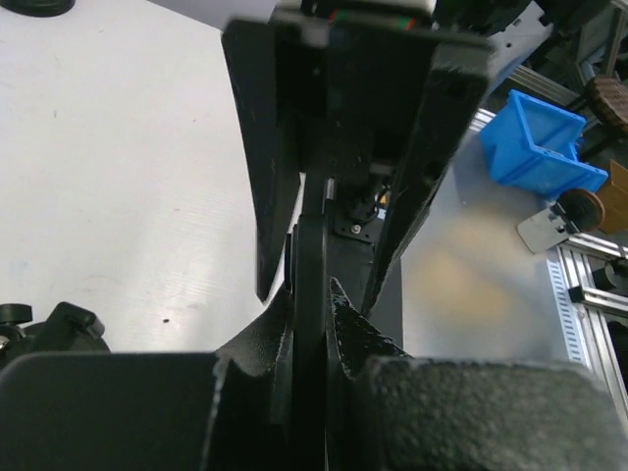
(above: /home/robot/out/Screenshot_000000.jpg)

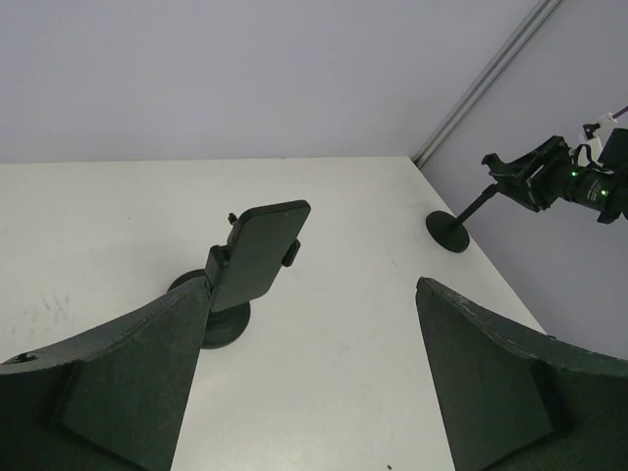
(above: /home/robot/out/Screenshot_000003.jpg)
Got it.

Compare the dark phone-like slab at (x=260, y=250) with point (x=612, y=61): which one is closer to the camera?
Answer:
the dark phone-like slab at (x=260, y=250)
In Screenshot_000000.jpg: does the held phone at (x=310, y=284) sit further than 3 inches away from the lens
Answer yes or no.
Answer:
yes
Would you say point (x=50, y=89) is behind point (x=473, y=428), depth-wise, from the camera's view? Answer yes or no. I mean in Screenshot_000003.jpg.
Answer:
yes
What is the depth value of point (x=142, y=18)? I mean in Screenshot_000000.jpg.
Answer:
24.4 inches
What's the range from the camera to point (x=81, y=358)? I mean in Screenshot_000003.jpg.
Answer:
2.9 inches
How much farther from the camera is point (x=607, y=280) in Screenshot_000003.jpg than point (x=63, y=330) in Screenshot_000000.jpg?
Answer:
20.6 inches
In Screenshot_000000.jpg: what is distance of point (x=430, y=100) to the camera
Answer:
5.7 inches
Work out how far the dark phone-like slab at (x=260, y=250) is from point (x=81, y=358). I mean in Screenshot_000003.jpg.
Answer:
10.8 inches
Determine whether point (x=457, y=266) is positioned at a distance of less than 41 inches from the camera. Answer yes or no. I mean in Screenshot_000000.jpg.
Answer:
yes
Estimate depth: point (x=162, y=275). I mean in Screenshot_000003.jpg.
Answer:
20.1 inches
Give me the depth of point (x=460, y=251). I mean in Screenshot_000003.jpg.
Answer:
33.3 inches
